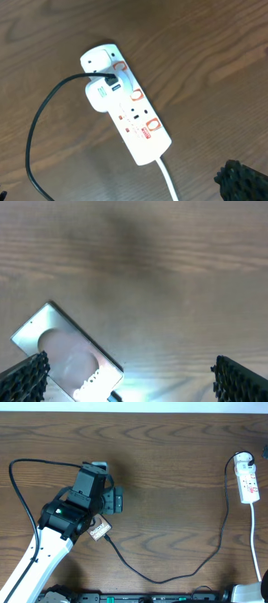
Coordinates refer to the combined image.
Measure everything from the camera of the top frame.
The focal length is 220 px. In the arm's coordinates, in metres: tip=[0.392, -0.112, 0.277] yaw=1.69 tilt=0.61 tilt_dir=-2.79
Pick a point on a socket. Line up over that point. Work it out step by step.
Socket: at (128, 107)
Going straight down, the gripper lands at: (128, 154)
Offset right in the picture: about 0.002 m
Offset up in the picture: about 0.075 m
Picture right, in the arm's axes = (cos(yaw), sin(yaw)) = (cos(1.69), sin(1.69)) = (-0.119, 0.993)
Picture up, in the arm's axes = (-sin(yaw), cos(yaw)) = (-0.993, -0.119)
Move = offset right * picture right + offset up * picture up = 0.002 * (-0.119, 0.993) + 0.075 * (-0.993, -0.119) = (-0.075, -0.007) m
Goal = tip + move = (0.392, -0.112) + (-0.075, -0.007) = (0.317, -0.119) m
Distance to move = sqrt((-0.075)^2 + (-0.007)^2) = 0.075 m
Already lined up (within 0.02 m)? 0.075 >= 0.02, so no
